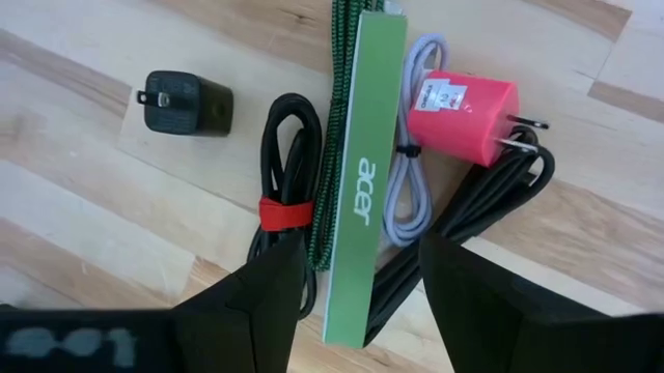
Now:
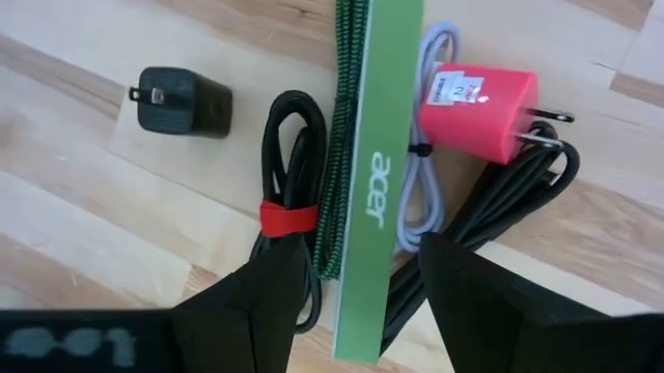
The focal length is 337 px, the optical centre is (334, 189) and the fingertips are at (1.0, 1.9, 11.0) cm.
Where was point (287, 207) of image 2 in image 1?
[284, 203]
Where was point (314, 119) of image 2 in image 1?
[310, 121]
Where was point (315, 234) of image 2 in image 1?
[311, 229]
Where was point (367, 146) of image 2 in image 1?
[355, 150]
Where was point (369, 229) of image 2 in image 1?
[356, 226]
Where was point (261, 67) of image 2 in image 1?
[262, 70]
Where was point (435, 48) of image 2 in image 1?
[424, 56]
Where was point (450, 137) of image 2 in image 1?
[437, 140]
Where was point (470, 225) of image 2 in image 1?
[455, 221]
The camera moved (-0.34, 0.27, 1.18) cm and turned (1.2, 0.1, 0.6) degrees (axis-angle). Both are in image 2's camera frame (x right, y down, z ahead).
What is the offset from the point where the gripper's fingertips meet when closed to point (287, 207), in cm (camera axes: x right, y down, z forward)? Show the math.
In image 1: (284, 203)
Lens distortion: small
With the camera's turn undone = (284, 203) rotated by (-1.2, -0.1, -0.6) degrees = (284, 211)
Shift in y = 211 - 207 = 4 px, too small to triangulate
Estimated depth ~ 16.9 cm
Right of the camera = (x - centre x) * depth / focal length = (287 - 334) * 16.9 / 337 = -2.4 cm
Down from the camera = (y - centre y) * depth / focal length = (207 - 189) * 16.9 / 337 = 0.9 cm
From the fingertips = (right, down, depth) - fingertips = (-2.4, 0.9, 16.9) - (1.0, 1.9, 11.0) = (-3.4, -1.0, 5.9) cm
If I closed now, would that point be between the fingertips? no
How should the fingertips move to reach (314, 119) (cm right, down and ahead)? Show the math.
In image 1: (310, 121)
Lens distortion: small
With the camera's turn undone = (310, 121) rotated by (-1.2, -0.1, -0.6) degrees = (309, 129)
Shift in y = 129 - 119 = 10 px
Pixels from centre = 129 - 189 = -60 px
Depth = (focal length * move down - pixels from centre * move ahead) / shift = (337 * 0.27 - (-60) * 1.18) / 10 = (90.99 - (-70.8)) / 10 = 161.79 / 10 = 16.2 cm
Right of the camera = (x - centre x) * depth / focal length = (314 - 334) * 16.2 / 337 = -1.0 cm
Down from the camera = (y - centre y) * depth / focal length = (119 - 189) * 16.2 / 337 = -3.4 cm
From the fingertips = (right, down, depth) - fingertips = (-1.0, -3.4, 16.2) - (1.0, 1.9, 11.0) = (-2.0, -5.3, 5.2) cm
If I closed now, would that point be between the fingertips? no
